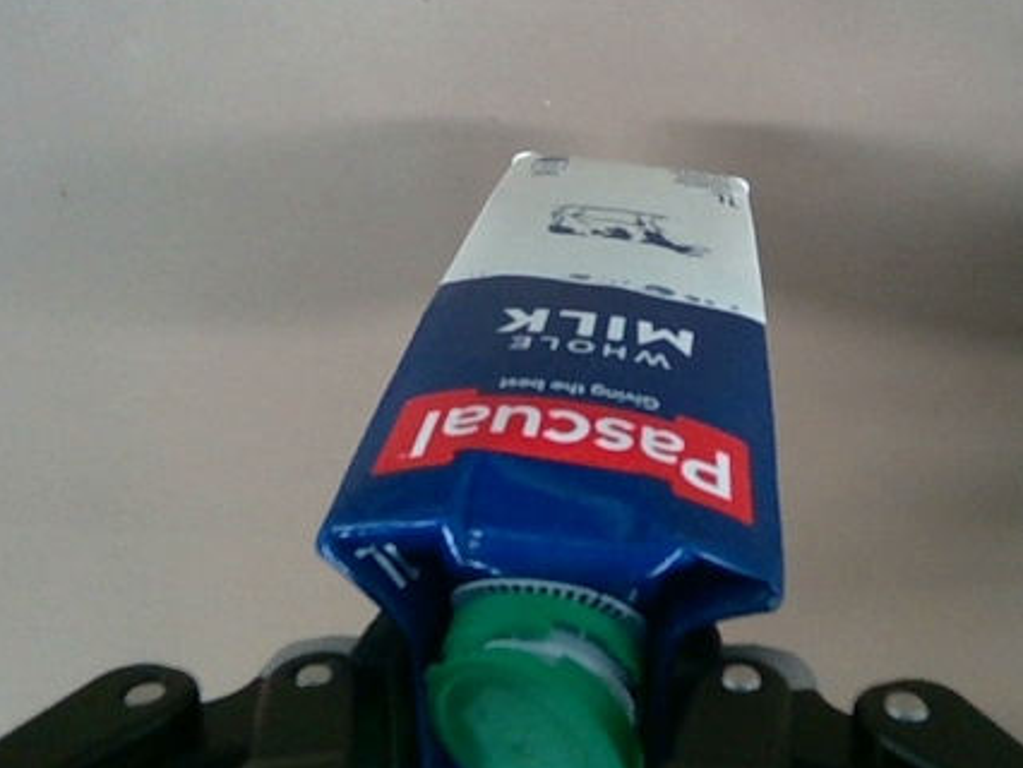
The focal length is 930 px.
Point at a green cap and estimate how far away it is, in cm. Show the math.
Pixel: (536, 675)
Opposite edges: (435, 724), (631, 710)
Span in the image = √((631 − 435)² + (724 − 710)²) = 196 px
Physical span ≈ 2.6 cm
Depth = focal length × physical span ÷ span in the image = 930 × 2.6 ÷ 196 = 12.3 cm
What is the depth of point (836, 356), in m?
0.45
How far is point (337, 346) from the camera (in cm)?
46.4
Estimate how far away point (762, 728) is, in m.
0.10
